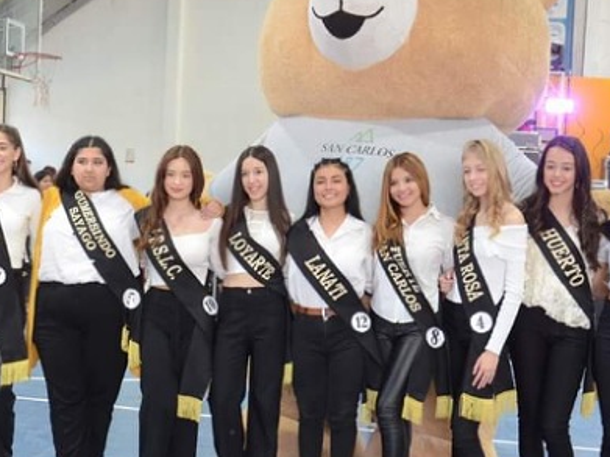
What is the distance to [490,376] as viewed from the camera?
3292 mm

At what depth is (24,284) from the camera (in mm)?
3632

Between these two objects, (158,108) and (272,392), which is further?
(158,108)

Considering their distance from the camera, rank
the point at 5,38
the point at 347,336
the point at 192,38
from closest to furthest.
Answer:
1. the point at 347,336
2. the point at 5,38
3. the point at 192,38

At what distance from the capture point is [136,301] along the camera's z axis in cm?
352

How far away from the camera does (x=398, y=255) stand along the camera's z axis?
133 inches

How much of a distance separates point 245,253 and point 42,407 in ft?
8.79

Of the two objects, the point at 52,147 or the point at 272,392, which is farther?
the point at 52,147

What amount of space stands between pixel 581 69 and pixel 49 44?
10.2 meters

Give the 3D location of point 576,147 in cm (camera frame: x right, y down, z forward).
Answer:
(93, -28, 331)

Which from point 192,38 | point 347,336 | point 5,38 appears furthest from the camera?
point 192,38

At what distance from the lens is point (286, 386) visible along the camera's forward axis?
12.5ft

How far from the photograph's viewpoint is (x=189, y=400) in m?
3.46

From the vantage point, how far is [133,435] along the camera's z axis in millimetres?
4985

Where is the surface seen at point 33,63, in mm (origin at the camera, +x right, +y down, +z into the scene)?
(-4703, -2870, 15813)

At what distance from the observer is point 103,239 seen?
3.50m

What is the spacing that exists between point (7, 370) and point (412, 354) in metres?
1.53

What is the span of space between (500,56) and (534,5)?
389 mm

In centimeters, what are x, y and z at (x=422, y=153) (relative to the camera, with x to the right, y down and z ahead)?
(48, -31, 388)

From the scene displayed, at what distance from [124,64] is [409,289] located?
15857 mm

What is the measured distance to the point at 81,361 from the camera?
357cm

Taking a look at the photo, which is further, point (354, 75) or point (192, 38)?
point (192, 38)

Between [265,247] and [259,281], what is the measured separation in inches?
5.1
